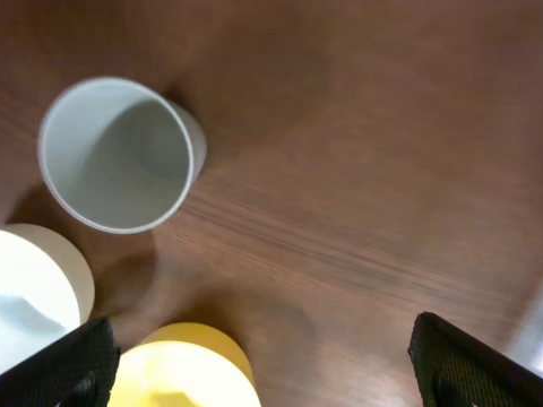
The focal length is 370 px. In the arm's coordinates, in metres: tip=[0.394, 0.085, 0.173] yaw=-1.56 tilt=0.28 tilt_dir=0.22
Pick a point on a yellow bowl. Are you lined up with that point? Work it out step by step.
Yellow bowl: pixel (188, 369)
Spot straight below the gripper: (281, 205)
Gap right in the image ≈ -0.076 m
Gap up in the image ≈ -0.141 m
Image right, in the arm's axes = (cos(yaw), sin(yaw)) = (cos(-1.56), sin(-1.56)) = (0.011, -1.000)
Image up, in the arm's axes = (-sin(yaw), cos(yaw)) = (1.000, 0.011)
Move = gap right × image right + gap up × image up = -0.076 × (0.011, -1.000) + (-0.141) × (1.000, 0.011) = (-0.142, 0.074) m
Target = tip + move = (0.394, 0.085) + (-0.142, 0.074) = (0.252, 0.159) m
Distance to move = √((-0.142)² + 0.074²) = 0.160 m
Lined up (within 0.02 m)? 0.160 ≥ 0.02, so no
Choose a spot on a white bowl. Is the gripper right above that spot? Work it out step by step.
White bowl: pixel (1, 282)
Spot straight below the gripper: (281, 205)
Gap right in the image ≈ -0.226 m
Gap up in the image ≈ -0.067 m
Image right, in the arm's axes = (cos(yaw), sin(yaw)) = (cos(-1.56), sin(-1.56)) = (0.011, -1.000)
Image up, in the arm's axes = (-sin(yaw), cos(yaw)) = (1.000, 0.011)
Move = gap right × image right + gap up × image up = -0.226 × (0.011, -1.000) + (-0.067) × (1.000, 0.011) = (-0.069, 0.225) m
Target = tip + move = (0.394, 0.085) + (-0.069, 0.225) = (0.325, 0.310) m
Distance to move = √((-0.069)² + 0.225²) = 0.235 m
Lined up (within 0.02 m)? 0.235 ≥ 0.02, so no
